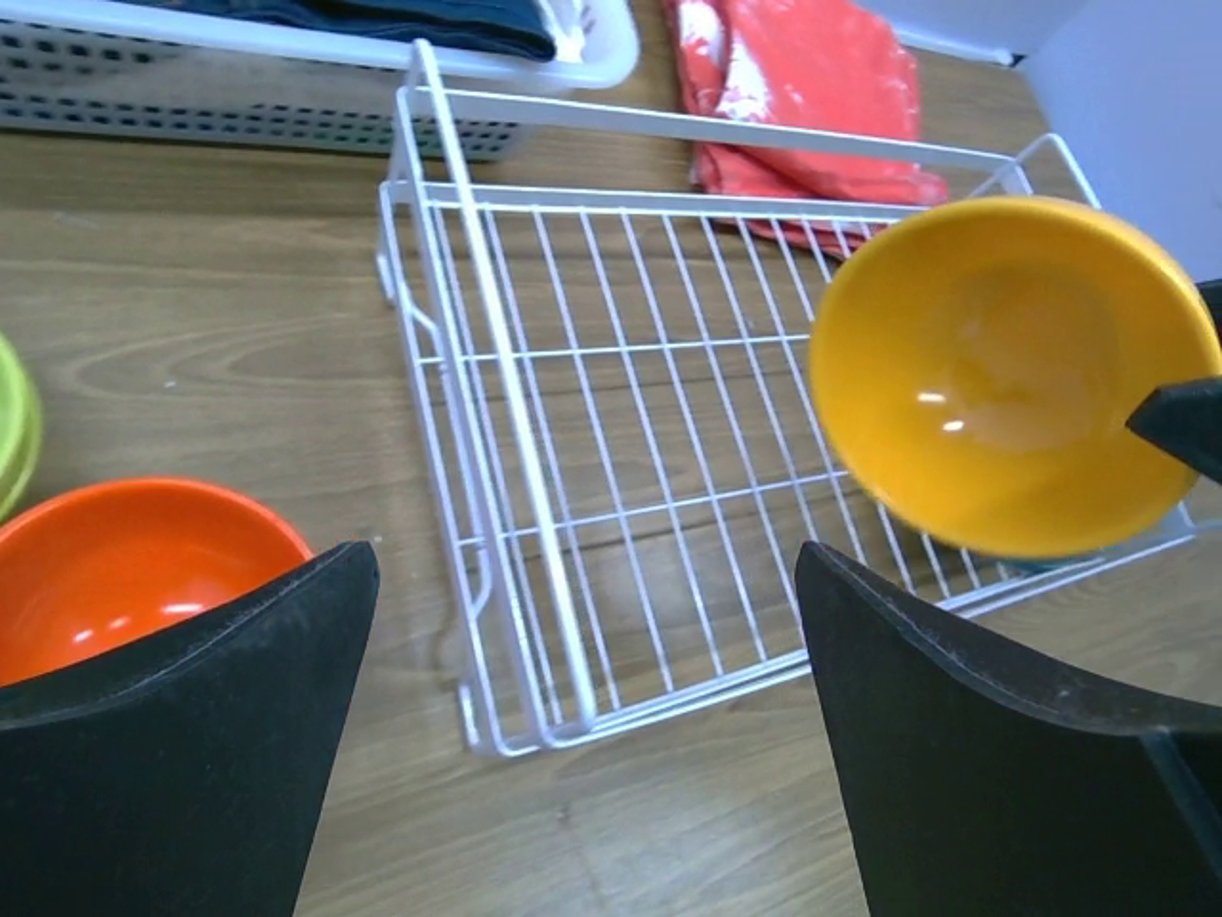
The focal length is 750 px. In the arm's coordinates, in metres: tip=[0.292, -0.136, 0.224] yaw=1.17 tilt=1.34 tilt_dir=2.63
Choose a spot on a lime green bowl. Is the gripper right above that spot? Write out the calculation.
Lime green bowl: pixel (20, 396)
Going straight down, the gripper lands at: (404, 699)
Error right in the picture ≈ -0.145 m
Error up in the picture ≈ 0.078 m
Picture right, in the arm's axes = (cos(yaw), sin(yaw)) = (cos(1.17), sin(1.17)) = (0.390, 0.921)
Picture up, in the arm's axes = (-sin(yaw), cos(yaw)) = (-0.921, 0.390)
Move = error right × picture right + error up × picture up = -0.145 × (0.390, 0.921) + 0.078 × (-0.921, 0.390) = (-0.128, -0.103) m
Target = tip + move = (0.292, -0.136) + (-0.128, -0.103) = (0.164, -0.239) m
Length of the move = √((-0.128)² + (-0.103)²) = 0.164 m
Lined up (within 0.02 m)? 0.164 ≥ 0.02, so no
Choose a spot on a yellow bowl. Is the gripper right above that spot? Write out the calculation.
Yellow bowl: pixel (990, 339)
Going straight down, the gripper lands at: (404, 699)
Error right in the picture ≈ 0.132 m
Error up in the picture ≈ 0.088 m
Picture right, in the arm's axes = (cos(yaw), sin(yaw)) = (cos(1.17), sin(1.17)) = (0.390, 0.921)
Picture up, in the arm's axes = (-sin(yaw), cos(yaw)) = (-0.921, 0.390)
Move = error right × picture right + error up × picture up = 0.132 × (0.390, 0.921) + 0.088 × (-0.921, 0.390) = (-0.030, 0.156) m
Target = tip + move = (0.292, -0.136) + (-0.030, 0.156) = (0.262, 0.020) m
Length of the move = √((-0.030)² + 0.156²) = 0.159 m
Lined up (within 0.02 m)? 0.159 ≥ 0.02, so no
